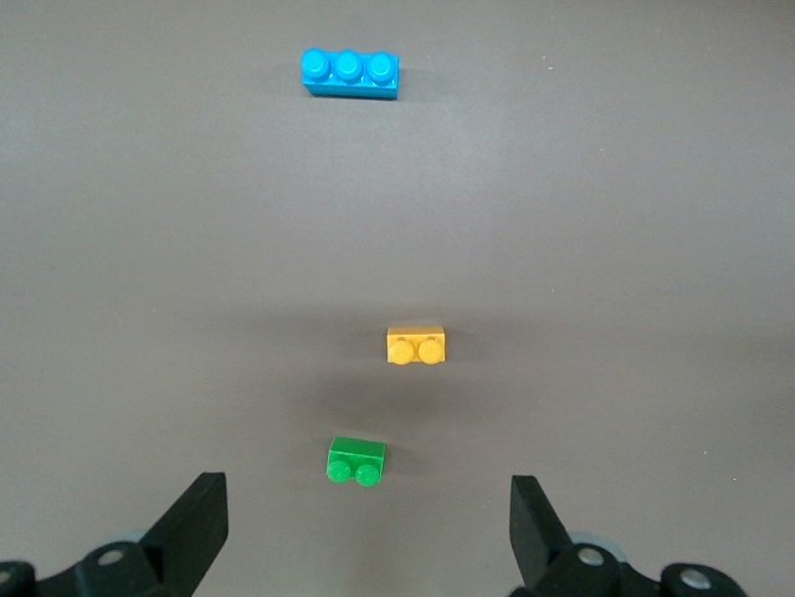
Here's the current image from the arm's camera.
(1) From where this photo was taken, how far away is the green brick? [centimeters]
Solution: That's 53.3 cm.
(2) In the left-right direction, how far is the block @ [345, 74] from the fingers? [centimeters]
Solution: Roughly 4.4 cm to the left.
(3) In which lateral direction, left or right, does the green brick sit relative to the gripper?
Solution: I'd say left.
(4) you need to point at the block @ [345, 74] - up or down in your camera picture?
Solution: The gripper should go up.
